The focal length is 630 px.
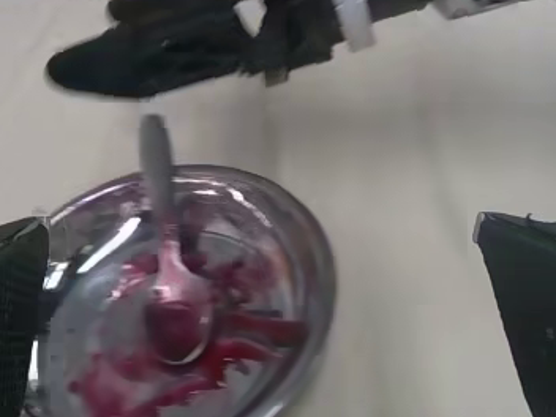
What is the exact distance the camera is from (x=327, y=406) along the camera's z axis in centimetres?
21.4

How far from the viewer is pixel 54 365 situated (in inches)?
9.20

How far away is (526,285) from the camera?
3.55 inches

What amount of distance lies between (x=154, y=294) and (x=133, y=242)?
2.9cm

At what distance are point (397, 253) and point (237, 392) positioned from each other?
8.4 centimetres

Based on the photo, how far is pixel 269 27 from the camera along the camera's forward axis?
0.727 feet

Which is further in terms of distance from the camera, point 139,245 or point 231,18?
point 139,245

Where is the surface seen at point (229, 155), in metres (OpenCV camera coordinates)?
(-0.024, -0.026, 0.313)

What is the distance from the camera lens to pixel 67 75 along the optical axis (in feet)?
0.756

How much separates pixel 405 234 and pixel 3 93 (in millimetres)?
289

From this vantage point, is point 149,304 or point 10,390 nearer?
point 10,390

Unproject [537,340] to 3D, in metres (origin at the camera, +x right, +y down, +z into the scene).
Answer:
(0.034, 0.017, 0.088)

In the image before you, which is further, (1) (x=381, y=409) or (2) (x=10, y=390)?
(1) (x=381, y=409)

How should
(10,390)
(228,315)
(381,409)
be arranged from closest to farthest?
1. (10,390)
2. (381,409)
3. (228,315)

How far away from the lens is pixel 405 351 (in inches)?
8.82

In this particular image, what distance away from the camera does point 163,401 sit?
22.1 cm

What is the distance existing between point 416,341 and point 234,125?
15.5 cm

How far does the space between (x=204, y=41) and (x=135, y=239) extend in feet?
0.313

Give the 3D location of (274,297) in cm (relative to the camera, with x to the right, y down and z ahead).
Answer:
(-0.2, 3.4, 24.1)

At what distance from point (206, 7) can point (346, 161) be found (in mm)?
112

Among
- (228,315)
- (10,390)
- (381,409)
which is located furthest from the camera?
(228,315)

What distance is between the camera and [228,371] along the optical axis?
22.4 cm

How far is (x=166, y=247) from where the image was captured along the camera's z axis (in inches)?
10.48
